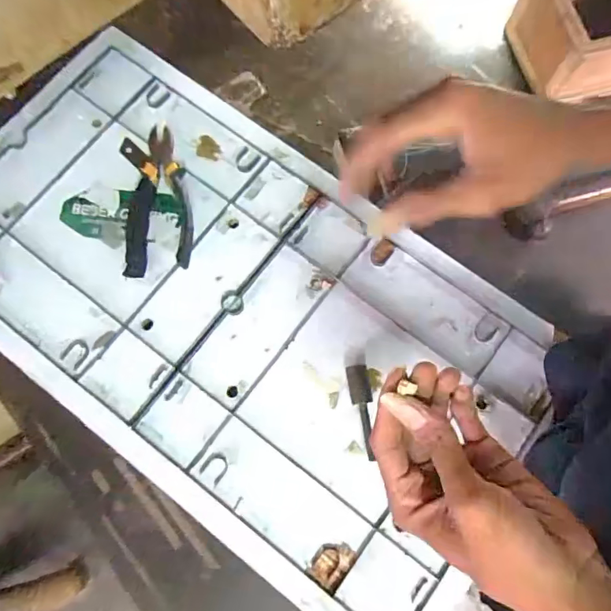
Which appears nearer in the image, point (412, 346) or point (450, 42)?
point (412, 346)

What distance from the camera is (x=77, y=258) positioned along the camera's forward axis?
1.491 ft

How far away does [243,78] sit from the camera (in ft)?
1.713

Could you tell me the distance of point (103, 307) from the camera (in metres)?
0.443

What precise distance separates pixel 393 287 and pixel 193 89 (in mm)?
304

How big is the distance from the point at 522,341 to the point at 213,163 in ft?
1.171

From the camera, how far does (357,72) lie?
20.98 inches

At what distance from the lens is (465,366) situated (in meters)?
0.434

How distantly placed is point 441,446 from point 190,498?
0.257 meters

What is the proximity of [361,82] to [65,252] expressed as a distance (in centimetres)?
37.3

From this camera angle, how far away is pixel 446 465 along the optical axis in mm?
233

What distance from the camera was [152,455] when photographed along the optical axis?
0.413m

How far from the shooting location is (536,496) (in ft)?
0.829

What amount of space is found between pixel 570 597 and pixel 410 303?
276 mm

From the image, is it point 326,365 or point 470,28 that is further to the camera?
point 470,28

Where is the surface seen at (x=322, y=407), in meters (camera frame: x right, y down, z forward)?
(0.016, 0.093, 0.421)

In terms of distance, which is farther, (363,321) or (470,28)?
(470,28)

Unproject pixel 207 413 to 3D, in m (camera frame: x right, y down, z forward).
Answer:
(-0.090, 0.099, 0.422)

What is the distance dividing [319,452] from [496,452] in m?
0.181

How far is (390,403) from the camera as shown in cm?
24.7

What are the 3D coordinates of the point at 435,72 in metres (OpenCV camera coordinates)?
(0.152, -0.272, 0.537)
